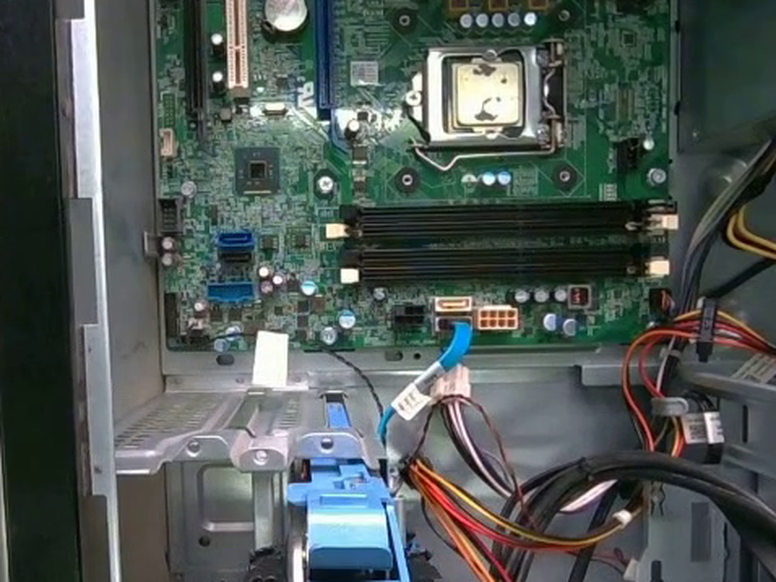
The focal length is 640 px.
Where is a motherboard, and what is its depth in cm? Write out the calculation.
Location: (414, 128)
Endpoints: (156, 145), (668, 137)
Size in the image = √((668 - 156)² + (145 - 137)²) = 512 px
Actual size ≈ 24.4 cm
Depth = focal length × actual size / size in the image = 640 × 24.4 / 512 = 30.5 cm
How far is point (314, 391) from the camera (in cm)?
29.0
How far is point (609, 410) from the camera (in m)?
0.323
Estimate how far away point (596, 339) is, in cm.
31.1
